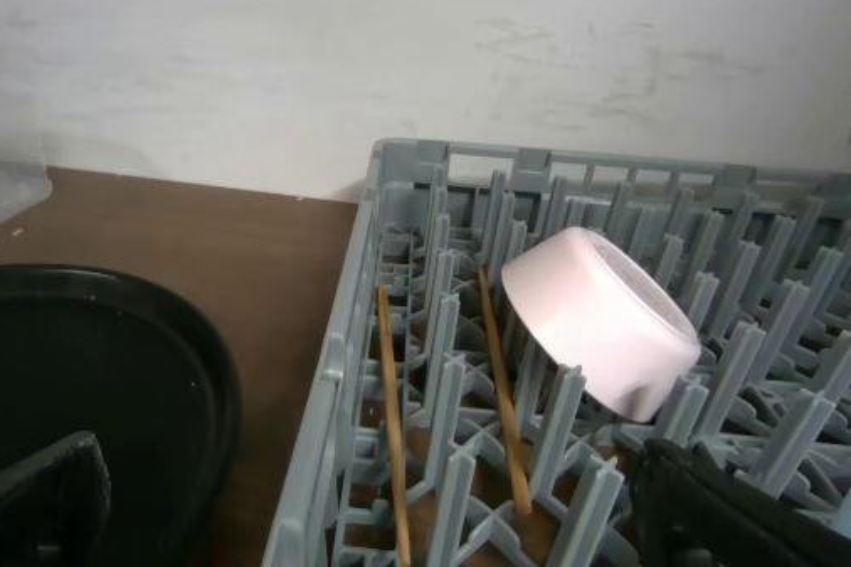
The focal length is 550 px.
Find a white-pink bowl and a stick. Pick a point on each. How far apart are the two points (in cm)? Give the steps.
White-pink bowl: at (607, 323), depth ≈ 27.6 cm
Stick: at (522, 493), depth ≈ 27.6 cm
Gap in the image plane ≈ 9.7 cm
Depth gap = 27.6 − 27.6 = 0.0 cm
Total distance = √(gap in the image plane² + depth gap²) = √(9.7² + 0.0²) = 9.7 cm
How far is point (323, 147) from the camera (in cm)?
63.1
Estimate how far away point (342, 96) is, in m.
0.60
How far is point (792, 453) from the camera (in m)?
0.28
